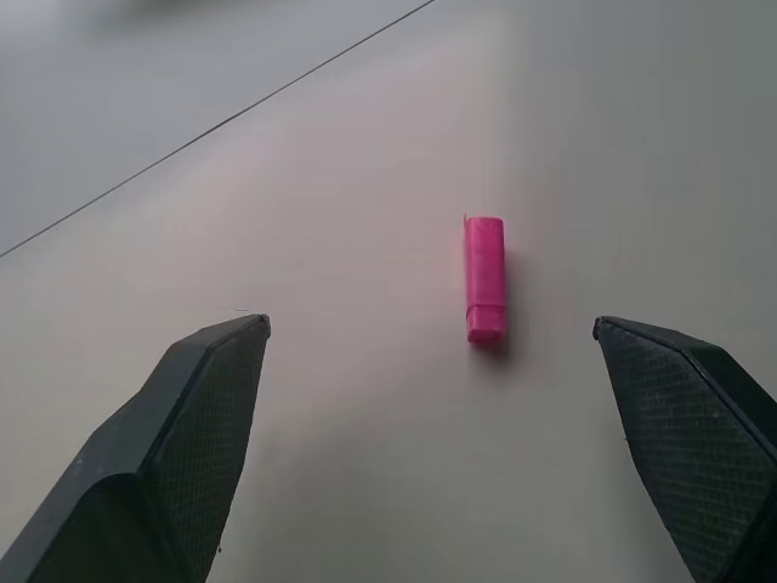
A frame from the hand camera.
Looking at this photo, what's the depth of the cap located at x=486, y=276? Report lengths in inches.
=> 5 in
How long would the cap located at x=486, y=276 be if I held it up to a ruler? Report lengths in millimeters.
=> 35 mm
